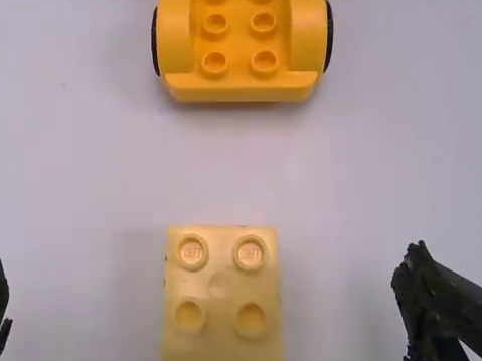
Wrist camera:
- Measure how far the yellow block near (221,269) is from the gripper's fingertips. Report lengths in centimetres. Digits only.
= 1.5
